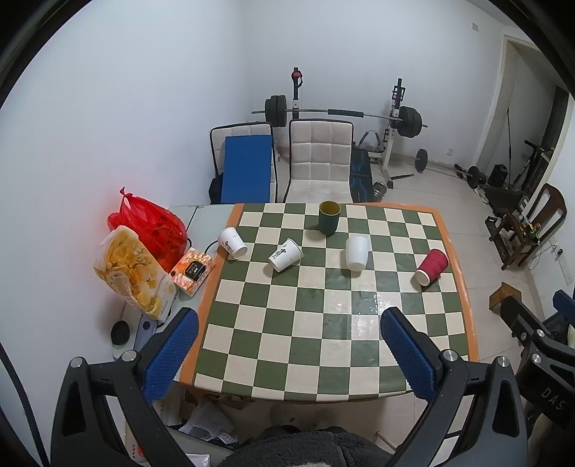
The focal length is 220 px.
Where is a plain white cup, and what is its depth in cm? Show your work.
Pixel: (357, 252)
Endpoints: (357, 235), (357, 271)
Size in pixels = 271 - 235 = 36 px
Real size: about 10.8 cm
Distance = focal length * real size / size in pixels = 220 * 10.8 / 36 = 66.0 cm
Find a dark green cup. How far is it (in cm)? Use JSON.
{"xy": [329, 217], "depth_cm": 67.2}
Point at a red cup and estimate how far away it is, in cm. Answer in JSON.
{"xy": [431, 267], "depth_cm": 56.7}
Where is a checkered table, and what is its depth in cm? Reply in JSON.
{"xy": [323, 341], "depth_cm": 52.1}
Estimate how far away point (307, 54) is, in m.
1.47
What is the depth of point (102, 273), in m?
0.37
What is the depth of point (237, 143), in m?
1.19
